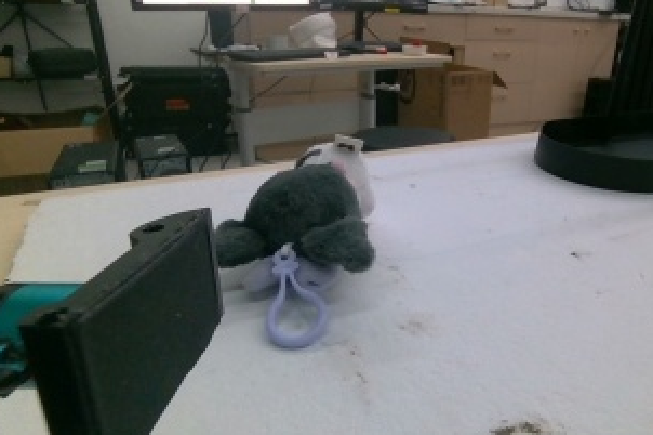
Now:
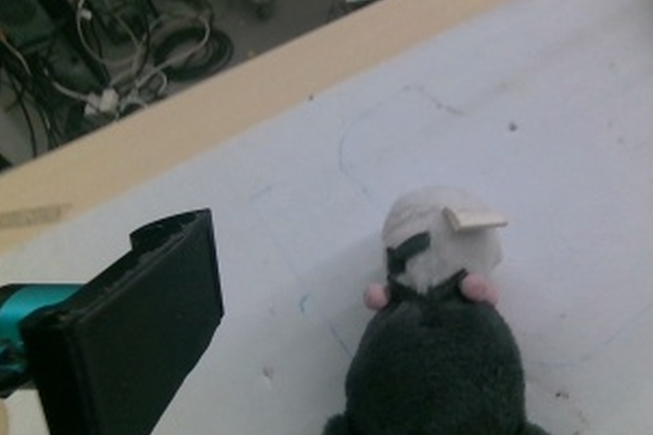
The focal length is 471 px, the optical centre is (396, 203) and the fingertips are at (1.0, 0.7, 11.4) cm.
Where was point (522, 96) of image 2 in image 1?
[425, 177]
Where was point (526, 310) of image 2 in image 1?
[386, 240]
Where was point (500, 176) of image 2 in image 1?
[395, 199]
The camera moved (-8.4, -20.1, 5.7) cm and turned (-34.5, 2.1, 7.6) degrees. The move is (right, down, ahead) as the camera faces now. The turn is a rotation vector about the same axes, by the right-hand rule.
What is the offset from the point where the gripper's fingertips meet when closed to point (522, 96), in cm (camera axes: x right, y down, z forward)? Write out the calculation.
Same point in image 1: (425, 177)
Lens distortion: small
With the camera's turn undone = (425, 177) rotated by (34.5, -2.1, -7.6) degrees = (385, -163)
Parallax in y = -163 - 96 = -259 px
Pixels from centre = -163 - 203 = -366 px
Depth = (focal length · move down - pixels from centre · move ahead) / parallax = (471 · (-20.1) - (-366) · 5.7) / (-259) = (-9467.1 - (-2086.2)) / (-259) = -7380.9 / (-259) = 28.5 cm
Right of the camera = (x - centre x) · depth / focal length = (522 - 396) · 28.5 / 471 = 7.6 cm
Down from the camera = (y - centre y) · depth / focal length = (96 - 203) · 28.5 / 471 = -6.5 cm
From the fingertips = (right, down, depth) - fingertips = (7.6, -6.5, 28.5) - (1.0, 0.7, 11.4) = (6.6, -7.2, 17.1) cm
If I closed now, would that point be between the fingertips? no
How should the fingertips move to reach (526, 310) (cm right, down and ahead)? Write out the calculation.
Same point in image 1: (386, 240)
Lens distortion: small
With the camera's turn undone = (386, 240) rotated by (34.5, -2.1, -7.6) degrees = (350, -66)
Parallax in y = -66 - 310 = -376 px
Pixels from centre = -66 - 203 = -269 px
Depth = (focal length · move down - pixels from centre · move ahead) / parallax = (471 · (-20.1) - (-269) · 5.7) / (-376) = (-9467.1 - (-1533.3)) / (-376) = -7933.8 / (-376) = 21.1 cm
Right of the camera = (x - centre x) · depth / focal length = (526 - 396) · 21.1 / 471 = 5.8 cm
Down from the camera = (y - centre y) · depth / focal length = (310 - 203) · 21.1 / 471 = 4.8 cm
From the fingertips = (right, down, depth) - fingertips = (5.8, 4.8, 21.1) - (1.0, 0.7, 11.4) = (4.8, 4.1, 9.7) cm
If I closed now, would that point be between the fingertips? no
